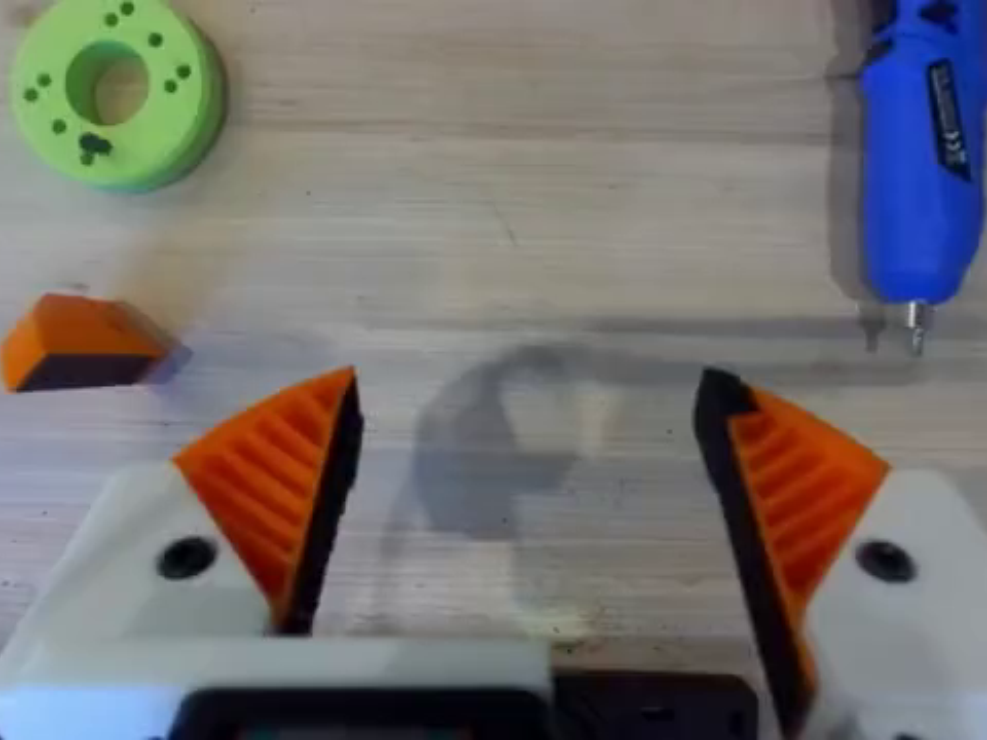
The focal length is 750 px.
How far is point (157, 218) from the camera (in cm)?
35.0
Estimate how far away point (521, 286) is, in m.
0.35
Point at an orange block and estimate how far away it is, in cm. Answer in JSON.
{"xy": [79, 346], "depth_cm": 28.4}
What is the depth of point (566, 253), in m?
0.35
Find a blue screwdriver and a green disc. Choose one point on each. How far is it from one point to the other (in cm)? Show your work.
Blue screwdriver: at (932, 64), depth ~ 30.4 cm
Green disc: at (132, 155), depth ~ 33.2 cm
Difference in the image plane ~ 33.9 cm
Depth difference = 33.2 - 30.4 = 2.8 cm
Straight-line distance = sqrt(difference in the image plane**2 + depth difference**2) = sqrt(33.9**2 + 2.8**2) = 34.0 cm
